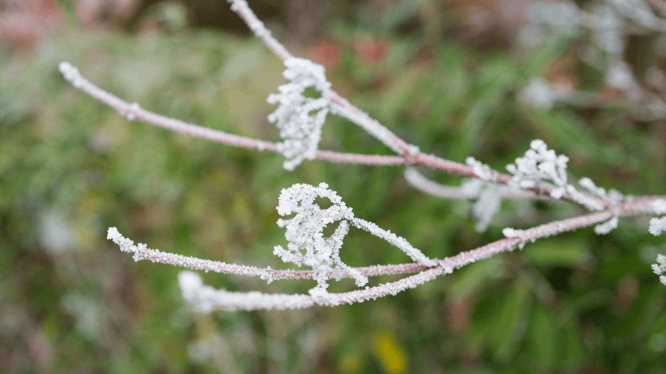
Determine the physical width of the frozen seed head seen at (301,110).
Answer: I'd say 1.4 centimetres.
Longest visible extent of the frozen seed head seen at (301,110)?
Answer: 2.5 centimetres, roughly.
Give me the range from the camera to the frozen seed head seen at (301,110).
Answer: I'd estimate 11.0 centimetres.
